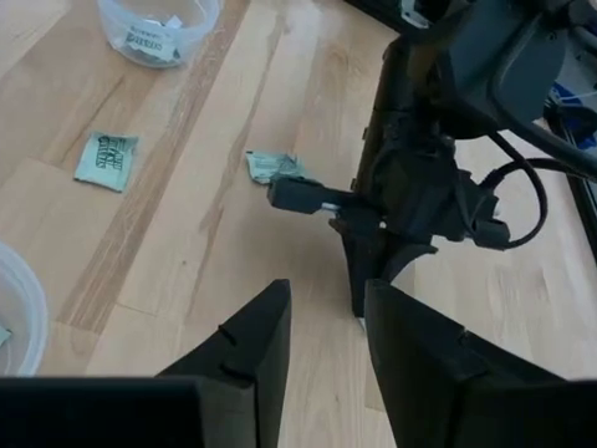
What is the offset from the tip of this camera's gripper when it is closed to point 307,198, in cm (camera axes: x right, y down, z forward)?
(-0.1, -3.7, 17.0)

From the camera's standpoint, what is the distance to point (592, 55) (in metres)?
4.054

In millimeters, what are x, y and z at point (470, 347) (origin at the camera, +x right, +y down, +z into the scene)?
(29, 21, 68)

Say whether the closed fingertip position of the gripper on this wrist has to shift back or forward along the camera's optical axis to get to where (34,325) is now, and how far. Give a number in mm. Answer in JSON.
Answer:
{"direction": "forward", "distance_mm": 70}

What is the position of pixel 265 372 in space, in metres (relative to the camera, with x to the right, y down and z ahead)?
(-0.005, 0.024, 0.065)

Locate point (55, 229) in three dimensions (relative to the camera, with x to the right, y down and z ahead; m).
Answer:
(-0.158, 0.004, 0.256)

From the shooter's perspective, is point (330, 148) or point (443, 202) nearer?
point (443, 202)

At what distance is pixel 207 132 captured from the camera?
35.5cm

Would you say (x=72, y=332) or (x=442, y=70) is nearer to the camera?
(x=442, y=70)

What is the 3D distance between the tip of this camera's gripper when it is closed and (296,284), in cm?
21.0

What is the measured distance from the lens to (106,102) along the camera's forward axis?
323 mm

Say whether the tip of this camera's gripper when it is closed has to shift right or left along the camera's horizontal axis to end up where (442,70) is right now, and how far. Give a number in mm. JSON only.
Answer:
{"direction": "right", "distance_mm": 66}

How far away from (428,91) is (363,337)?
19.0 centimetres

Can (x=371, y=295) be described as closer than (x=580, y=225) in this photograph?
Yes

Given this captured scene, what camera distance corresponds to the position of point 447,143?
278mm

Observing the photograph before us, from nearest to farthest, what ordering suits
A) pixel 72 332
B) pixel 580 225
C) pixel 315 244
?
pixel 72 332
pixel 315 244
pixel 580 225

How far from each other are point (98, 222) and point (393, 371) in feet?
0.807

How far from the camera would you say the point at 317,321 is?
12.17 inches

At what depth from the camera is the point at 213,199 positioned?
12.68 inches

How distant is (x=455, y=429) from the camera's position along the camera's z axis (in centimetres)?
6.1

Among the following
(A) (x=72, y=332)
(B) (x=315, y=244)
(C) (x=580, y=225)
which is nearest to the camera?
(A) (x=72, y=332)

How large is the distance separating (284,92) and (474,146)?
0.286 meters

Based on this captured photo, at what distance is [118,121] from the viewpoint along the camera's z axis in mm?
319

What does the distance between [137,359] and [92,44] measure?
0.276 meters

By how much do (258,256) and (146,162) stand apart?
4.51 inches

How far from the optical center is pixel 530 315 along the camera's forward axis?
1.400ft

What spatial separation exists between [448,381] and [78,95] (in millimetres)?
345
